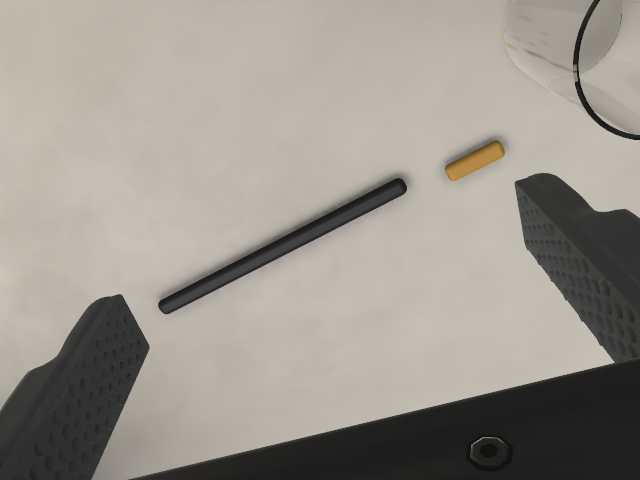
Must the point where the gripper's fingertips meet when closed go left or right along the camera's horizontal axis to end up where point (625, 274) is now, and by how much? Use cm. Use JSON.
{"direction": "right", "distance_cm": 5.3}

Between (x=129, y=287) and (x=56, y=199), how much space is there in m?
0.072

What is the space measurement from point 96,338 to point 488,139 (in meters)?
0.255

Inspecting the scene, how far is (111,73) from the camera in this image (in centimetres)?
31.0

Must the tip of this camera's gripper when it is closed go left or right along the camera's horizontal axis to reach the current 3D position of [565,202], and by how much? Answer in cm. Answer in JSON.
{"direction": "right", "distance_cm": 5.5}

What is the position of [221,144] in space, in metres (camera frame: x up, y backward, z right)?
(0.056, -0.327, -0.058)

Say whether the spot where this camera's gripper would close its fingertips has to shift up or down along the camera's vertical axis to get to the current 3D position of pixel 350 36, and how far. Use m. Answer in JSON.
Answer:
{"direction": "up", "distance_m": 0.118}

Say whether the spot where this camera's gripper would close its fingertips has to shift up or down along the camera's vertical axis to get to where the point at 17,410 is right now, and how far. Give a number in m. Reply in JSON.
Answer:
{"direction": "down", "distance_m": 0.028}

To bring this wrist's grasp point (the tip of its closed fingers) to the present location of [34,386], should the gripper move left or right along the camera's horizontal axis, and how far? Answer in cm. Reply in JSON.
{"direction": "left", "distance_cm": 6.3}

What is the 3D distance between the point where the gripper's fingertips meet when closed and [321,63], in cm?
18.4

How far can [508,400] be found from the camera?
0.207 ft

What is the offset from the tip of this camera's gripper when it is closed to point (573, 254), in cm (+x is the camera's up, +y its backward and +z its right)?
(0.5, 4.3, 5.1)

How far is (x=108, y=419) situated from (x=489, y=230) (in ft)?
0.892

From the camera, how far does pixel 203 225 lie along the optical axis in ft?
1.148

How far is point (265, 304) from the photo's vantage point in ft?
1.230

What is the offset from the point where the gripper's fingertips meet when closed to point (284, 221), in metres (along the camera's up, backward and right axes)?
(0.020, -0.193, -0.022)

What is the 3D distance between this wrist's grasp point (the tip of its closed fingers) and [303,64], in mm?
185

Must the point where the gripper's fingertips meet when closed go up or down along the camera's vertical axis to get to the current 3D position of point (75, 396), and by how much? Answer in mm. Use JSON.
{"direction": "down", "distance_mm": 27}

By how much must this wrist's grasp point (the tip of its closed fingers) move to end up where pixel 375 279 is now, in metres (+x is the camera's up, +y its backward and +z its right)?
(-0.018, -0.211, 0.037)

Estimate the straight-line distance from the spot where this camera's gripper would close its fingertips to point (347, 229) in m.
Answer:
0.196
